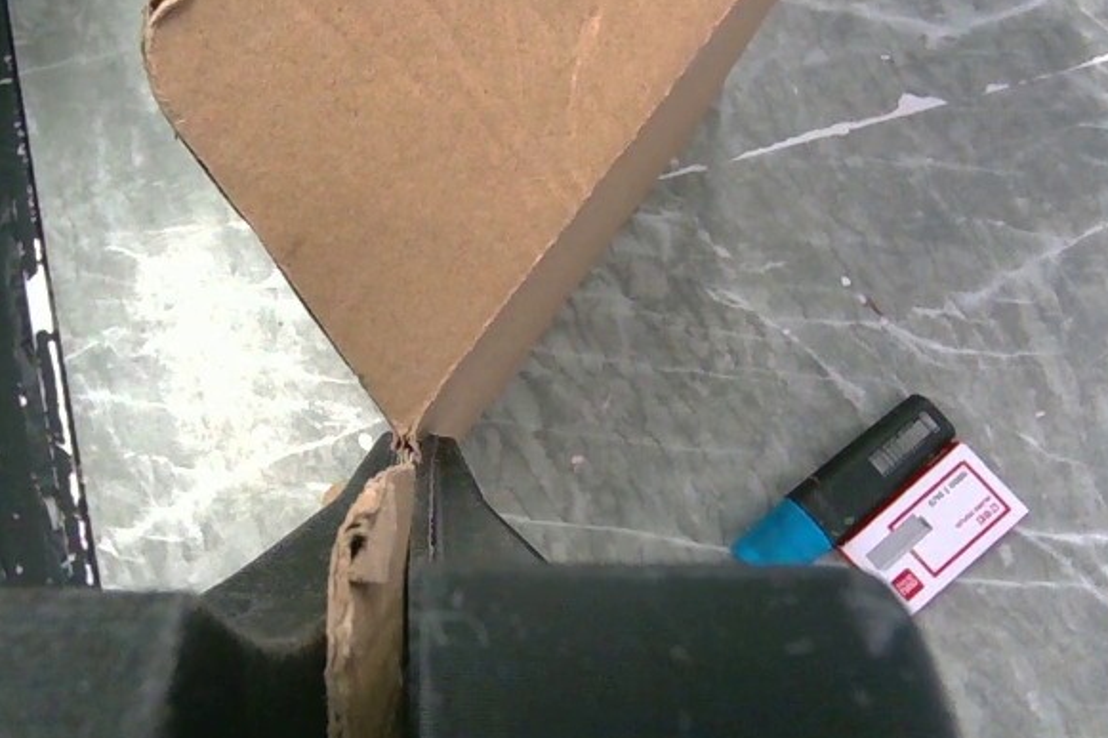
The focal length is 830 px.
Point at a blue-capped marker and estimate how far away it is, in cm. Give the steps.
Pixel: (862, 477)
Endpoints: (824, 466), (867, 519)
Size in the image = √((867 − 824)² + (519 − 466)²) = 68 px
Physical size ≈ 2.7 cm
Depth = focal length × physical size / size in the image = 830 × 2.7 / 68 = 33.0 cm
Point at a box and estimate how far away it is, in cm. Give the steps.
Pixel: (941, 525)
Endpoints: (901, 493), (967, 567)
Size in the image = √((967 − 901)² + (567 − 493)²) = 99 px
Physical size ≈ 3.8 cm
Depth = focal length × physical size / size in the image = 830 × 3.8 / 99 = 31.9 cm
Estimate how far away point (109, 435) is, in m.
0.387
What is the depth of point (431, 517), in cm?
10.2
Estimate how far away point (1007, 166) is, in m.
0.372
